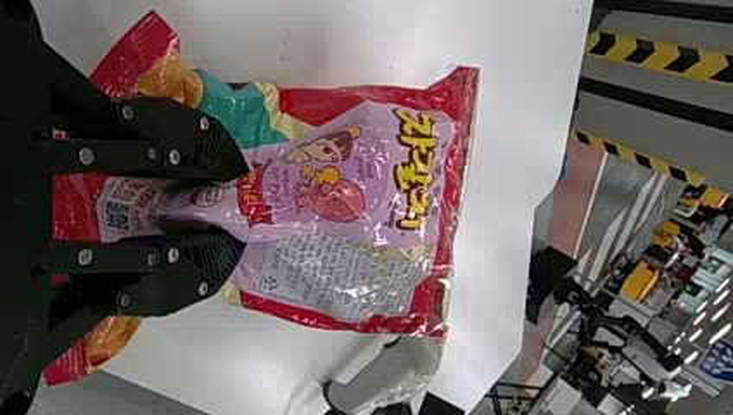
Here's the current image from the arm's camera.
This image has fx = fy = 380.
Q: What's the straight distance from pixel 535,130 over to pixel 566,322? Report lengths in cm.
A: 518.8 centimetres
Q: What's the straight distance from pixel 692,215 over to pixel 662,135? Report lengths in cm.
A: 854.5 centimetres
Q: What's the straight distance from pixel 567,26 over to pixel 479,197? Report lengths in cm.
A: 22.5 centimetres
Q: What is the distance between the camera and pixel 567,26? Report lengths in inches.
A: 16.7 inches
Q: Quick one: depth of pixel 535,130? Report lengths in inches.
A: 19.8 inches
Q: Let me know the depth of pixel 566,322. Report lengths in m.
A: 4.831 metres
